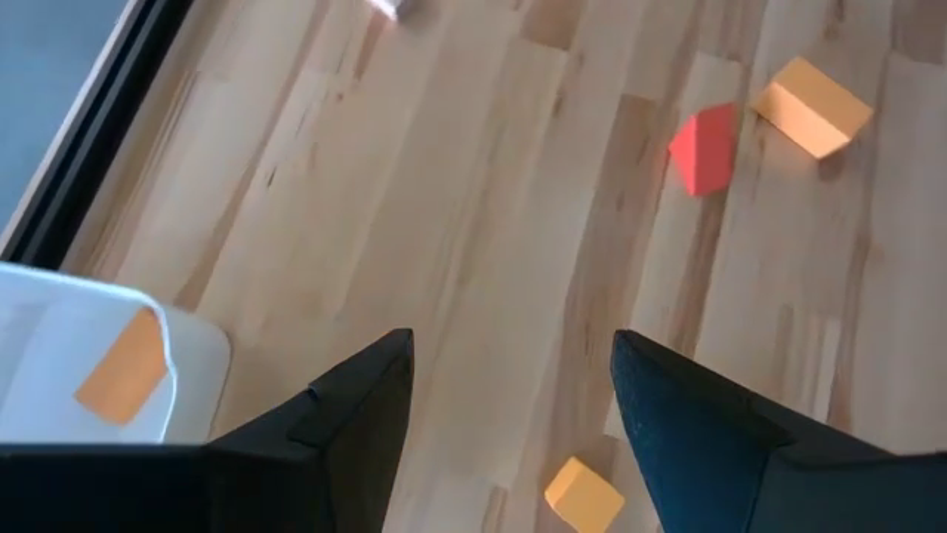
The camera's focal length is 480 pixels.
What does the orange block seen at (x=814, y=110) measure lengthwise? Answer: 61 mm.
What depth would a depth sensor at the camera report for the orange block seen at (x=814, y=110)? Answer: 307 mm.
